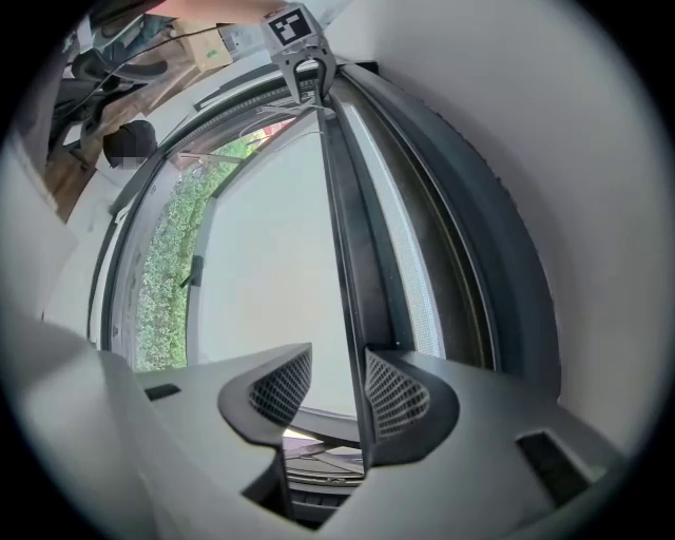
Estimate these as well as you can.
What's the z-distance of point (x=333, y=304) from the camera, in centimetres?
25.4 cm
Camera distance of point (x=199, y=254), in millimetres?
554 mm
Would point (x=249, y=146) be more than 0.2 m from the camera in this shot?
yes
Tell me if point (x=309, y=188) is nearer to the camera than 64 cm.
yes
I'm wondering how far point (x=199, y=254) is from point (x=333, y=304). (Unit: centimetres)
66.3 cm
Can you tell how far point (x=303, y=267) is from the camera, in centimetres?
30.2 cm
